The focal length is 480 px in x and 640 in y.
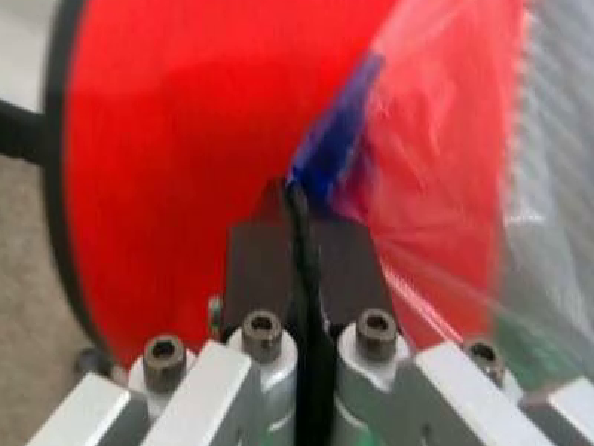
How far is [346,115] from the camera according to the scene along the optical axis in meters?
0.129

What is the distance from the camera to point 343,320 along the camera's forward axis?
0.096m

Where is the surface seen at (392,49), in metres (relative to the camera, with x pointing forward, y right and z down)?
(0.127, 0.025, -0.034)

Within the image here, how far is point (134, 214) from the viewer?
0.160 meters

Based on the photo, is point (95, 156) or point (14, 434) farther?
point (14, 434)

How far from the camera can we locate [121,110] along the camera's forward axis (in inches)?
6.06

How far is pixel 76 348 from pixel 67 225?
29.5 centimetres

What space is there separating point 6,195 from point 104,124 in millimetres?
335

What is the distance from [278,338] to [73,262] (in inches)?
4.61

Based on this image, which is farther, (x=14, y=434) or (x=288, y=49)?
(x=14, y=434)

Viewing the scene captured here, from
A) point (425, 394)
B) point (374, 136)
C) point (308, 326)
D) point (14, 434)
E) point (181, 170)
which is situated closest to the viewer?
point (425, 394)

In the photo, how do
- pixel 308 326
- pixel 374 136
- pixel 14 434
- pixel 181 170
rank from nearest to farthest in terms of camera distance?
1. pixel 308 326
2. pixel 374 136
3. pixel 181 170
4. pixel 14 434

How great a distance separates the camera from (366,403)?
0.291ft

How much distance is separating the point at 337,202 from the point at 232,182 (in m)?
0.034

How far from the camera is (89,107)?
0.158 m

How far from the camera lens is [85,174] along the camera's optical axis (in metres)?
0.161

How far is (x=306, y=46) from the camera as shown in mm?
134

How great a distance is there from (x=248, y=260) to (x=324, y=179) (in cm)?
3.7

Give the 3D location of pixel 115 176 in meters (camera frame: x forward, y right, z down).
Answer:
(0.158, -0.062, -0.012)

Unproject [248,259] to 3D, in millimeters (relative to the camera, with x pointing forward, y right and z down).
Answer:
(106, -11, 6)

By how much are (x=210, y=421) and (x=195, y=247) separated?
0.092 m

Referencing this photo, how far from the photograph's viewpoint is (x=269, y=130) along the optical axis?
13.9 centimetres

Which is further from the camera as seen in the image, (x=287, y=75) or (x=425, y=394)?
(x=287, y=75)
